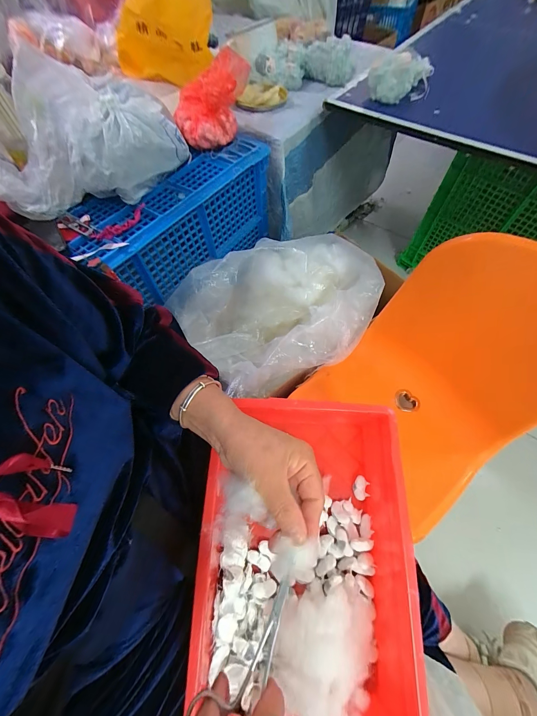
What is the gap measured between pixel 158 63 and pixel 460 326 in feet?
2.706

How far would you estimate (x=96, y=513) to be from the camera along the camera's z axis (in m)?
0.262

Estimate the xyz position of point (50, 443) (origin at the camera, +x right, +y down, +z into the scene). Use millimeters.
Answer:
(-167, 65, 216)

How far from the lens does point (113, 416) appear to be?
0.298m

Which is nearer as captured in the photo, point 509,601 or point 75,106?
point 75,106

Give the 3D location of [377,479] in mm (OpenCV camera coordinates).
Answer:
(163, 182, 422)

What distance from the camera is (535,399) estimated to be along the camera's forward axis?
44.4 centimetres

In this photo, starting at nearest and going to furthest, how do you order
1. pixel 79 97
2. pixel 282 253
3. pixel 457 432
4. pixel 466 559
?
pixel 79 97
pixel 457 432
pixel 282 253
pixel 466 559

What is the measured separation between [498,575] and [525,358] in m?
0.605

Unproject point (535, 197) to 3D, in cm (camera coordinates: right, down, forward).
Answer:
(73.6, -44.2, 77.4)

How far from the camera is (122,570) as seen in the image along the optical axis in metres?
0.295

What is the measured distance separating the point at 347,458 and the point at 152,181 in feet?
1.934

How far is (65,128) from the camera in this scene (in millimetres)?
441

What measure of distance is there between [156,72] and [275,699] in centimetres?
100.8

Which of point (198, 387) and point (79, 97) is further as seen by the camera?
point (79, 97)

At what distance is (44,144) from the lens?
1.488ft

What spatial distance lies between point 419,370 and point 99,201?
0.697 m

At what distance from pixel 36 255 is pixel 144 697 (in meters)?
0.491

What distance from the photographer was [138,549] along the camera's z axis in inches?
12.23

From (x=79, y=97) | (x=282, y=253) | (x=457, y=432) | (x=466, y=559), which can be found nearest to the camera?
(x=79, y=97)

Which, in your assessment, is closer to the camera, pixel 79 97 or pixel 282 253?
pixel 79 97

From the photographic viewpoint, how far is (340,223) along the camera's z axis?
1.233 m

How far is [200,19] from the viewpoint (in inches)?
19.51
